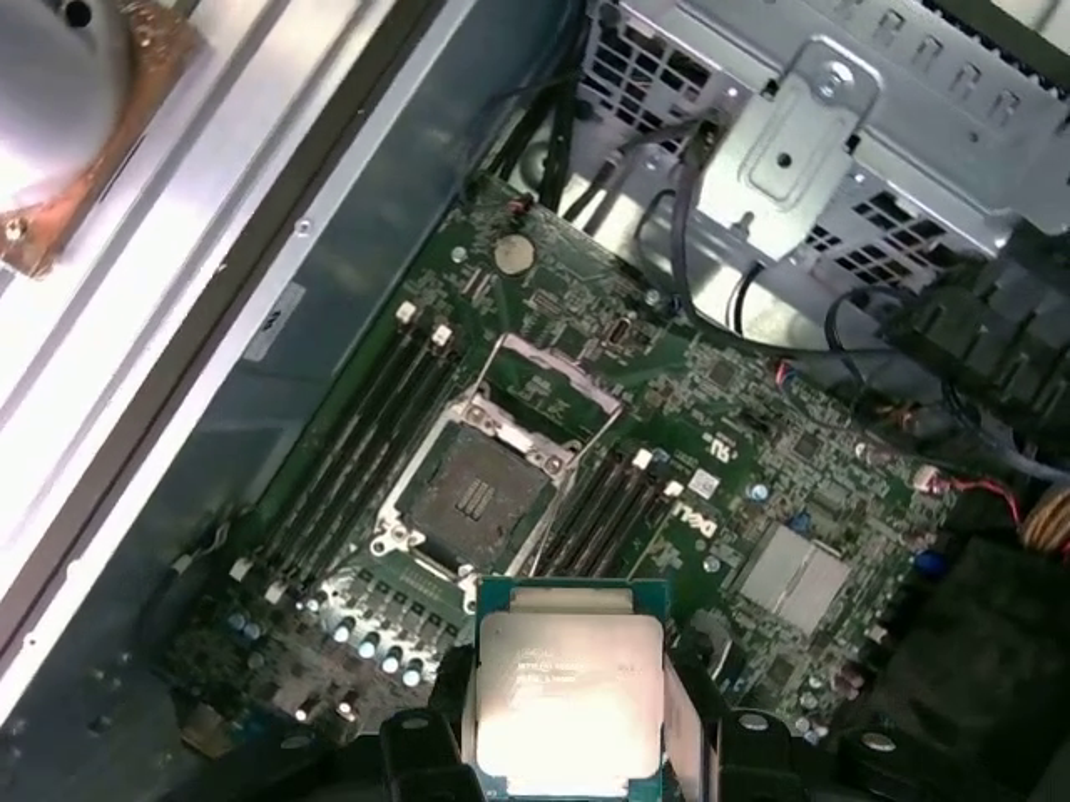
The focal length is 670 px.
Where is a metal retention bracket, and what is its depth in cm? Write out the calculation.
Position in the image: (781, 162)
Endpoints: (737, 229), (850, 59)
Span in pixels = sqrt((850 - 737)**2 + (229 - 59)**2) = 204 px
Real span ~ 8.4 cm
Depth = focal length * real span / span in pixels = 670 * 8.4 / 204 = 27.6 cm
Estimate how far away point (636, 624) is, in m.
0.151
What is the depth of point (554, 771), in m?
0.151
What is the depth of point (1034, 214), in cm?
24.1
